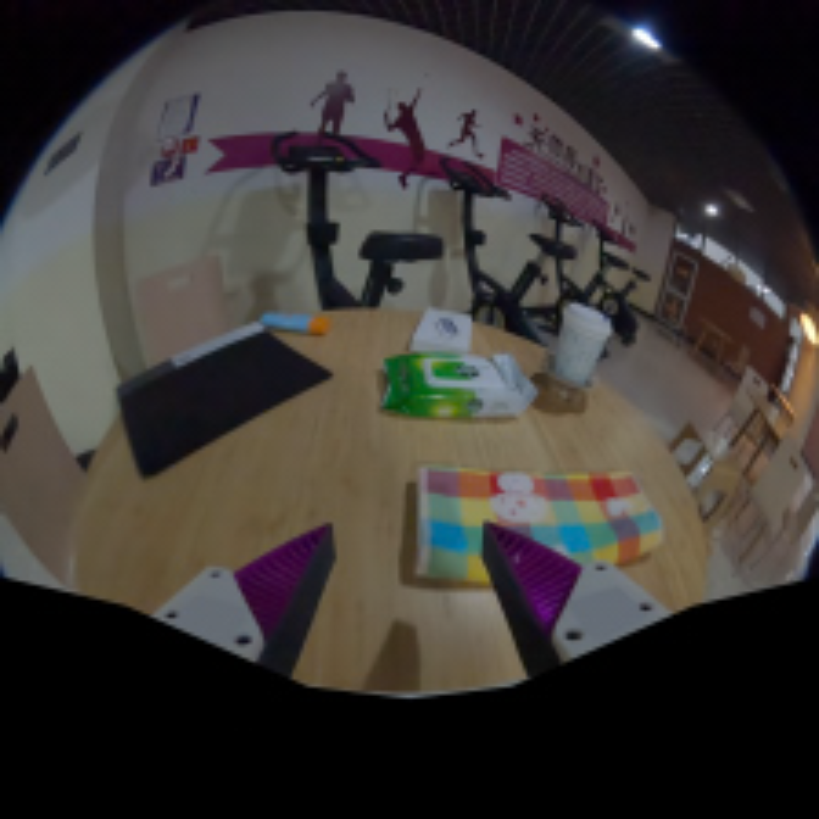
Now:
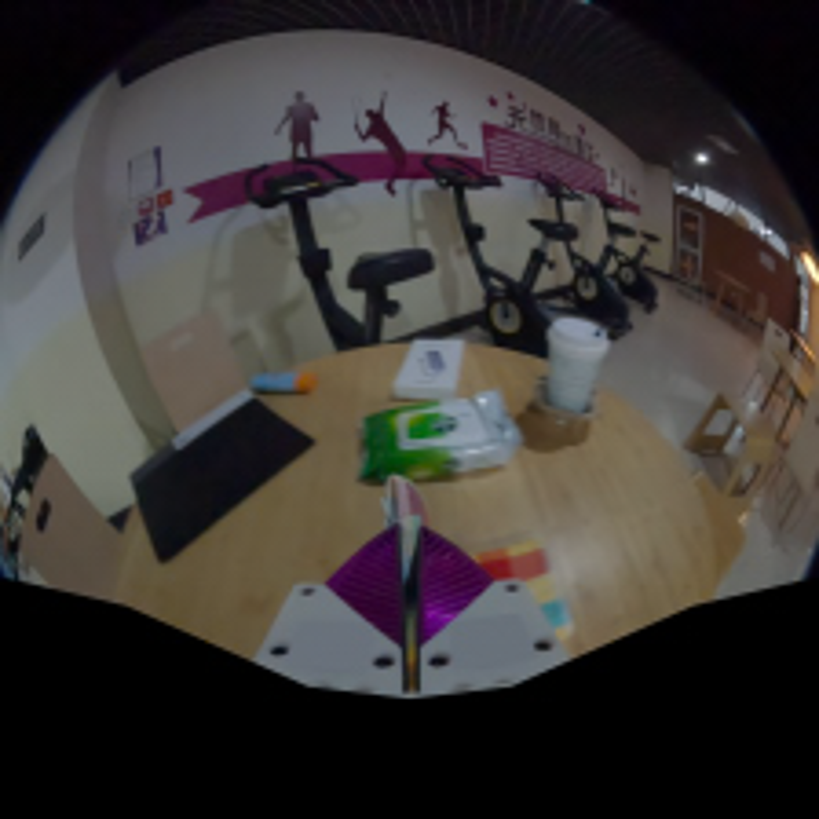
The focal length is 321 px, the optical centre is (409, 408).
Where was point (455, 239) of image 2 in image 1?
[453, 241]
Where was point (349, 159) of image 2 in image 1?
[372, 144]
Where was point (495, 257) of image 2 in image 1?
[488, 265]
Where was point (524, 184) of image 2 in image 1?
[529, 203]
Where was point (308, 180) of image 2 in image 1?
[334, 154]
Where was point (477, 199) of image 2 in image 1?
[483, 207]
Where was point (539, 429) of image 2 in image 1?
[544, 396]
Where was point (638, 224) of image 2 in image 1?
[631, 260]
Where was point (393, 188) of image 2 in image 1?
[405, 181]
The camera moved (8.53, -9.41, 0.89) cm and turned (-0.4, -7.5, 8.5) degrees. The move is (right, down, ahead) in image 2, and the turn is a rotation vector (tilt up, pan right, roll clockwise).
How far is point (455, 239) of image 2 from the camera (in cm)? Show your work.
Same point in image 1: (453, 241)
Lens distortion: too large to triangulate
Depth: about 222.9 cm
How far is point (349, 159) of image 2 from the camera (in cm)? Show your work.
Same point in image 1: (372, 144)
Lens distortion: too large to triangulate
Depth: about 149.5 cm
